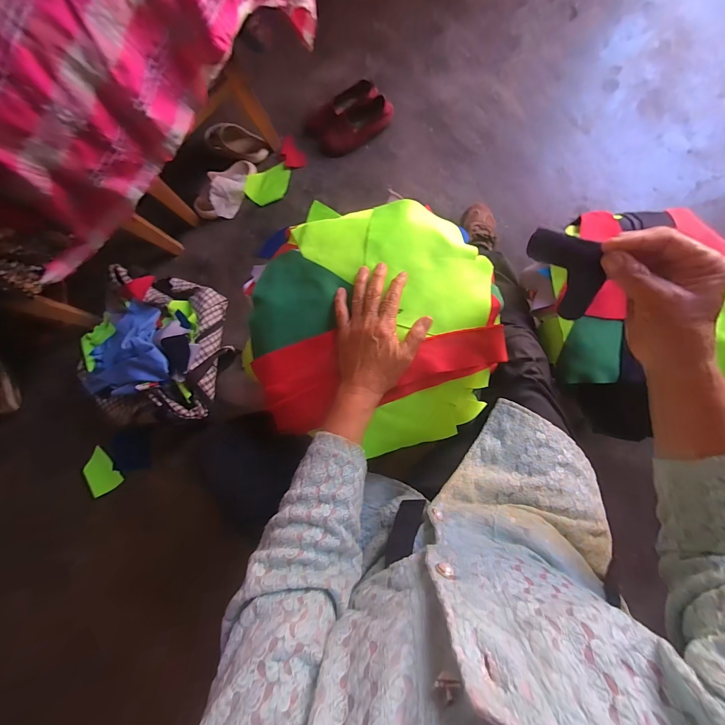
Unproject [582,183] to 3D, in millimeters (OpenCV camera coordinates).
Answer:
(596, -484, 875)

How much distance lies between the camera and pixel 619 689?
17.6cm

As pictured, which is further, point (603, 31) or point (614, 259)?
point (603, 31)

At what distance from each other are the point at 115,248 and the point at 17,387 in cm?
53.0

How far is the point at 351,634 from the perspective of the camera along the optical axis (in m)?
0.247

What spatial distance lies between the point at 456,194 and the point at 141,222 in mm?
850

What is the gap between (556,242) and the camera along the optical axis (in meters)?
0.300

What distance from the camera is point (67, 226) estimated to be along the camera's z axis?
2.418 ft

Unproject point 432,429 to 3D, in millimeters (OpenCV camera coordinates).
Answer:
(93, 89, 428)

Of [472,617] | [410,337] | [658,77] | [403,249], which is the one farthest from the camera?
[658,77]

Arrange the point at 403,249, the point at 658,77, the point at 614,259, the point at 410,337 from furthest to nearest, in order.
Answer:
the point at 658,77 → the point at 403,249 → the point at 410,337 → the point at 614,259

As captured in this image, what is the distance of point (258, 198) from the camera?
3.268 feet

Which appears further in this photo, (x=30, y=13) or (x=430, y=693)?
(x=30, y=13)

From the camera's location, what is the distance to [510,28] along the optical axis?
0.936 m

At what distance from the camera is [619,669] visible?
18.4 cm

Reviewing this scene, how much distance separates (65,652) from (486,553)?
61.77 inches

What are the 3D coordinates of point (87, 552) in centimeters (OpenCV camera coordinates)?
(-99.1, 68.6, 116.4)

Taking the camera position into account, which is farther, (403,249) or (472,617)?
(403,249)

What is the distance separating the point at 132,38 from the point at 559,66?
41.41 inches

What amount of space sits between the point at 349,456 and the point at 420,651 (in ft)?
0.557

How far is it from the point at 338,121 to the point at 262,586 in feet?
3.666

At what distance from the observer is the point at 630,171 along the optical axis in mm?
863

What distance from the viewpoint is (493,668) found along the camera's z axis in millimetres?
184
